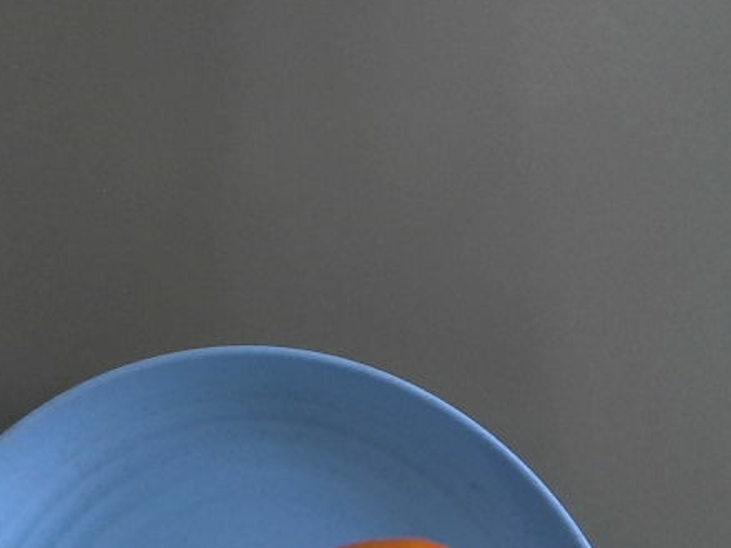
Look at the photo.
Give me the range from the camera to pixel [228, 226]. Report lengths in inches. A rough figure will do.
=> Depth: 10 inches.
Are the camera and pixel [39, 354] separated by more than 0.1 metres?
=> yes
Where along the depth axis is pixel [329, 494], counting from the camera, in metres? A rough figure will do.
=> That's 0.24 metres.
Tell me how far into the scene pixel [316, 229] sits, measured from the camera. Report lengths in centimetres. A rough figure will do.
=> Approximately 27 centimetres.
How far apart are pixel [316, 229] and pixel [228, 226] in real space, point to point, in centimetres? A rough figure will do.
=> I get 3 centimetres.
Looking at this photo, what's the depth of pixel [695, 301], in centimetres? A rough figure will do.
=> Somewhere near 26 centimetres.
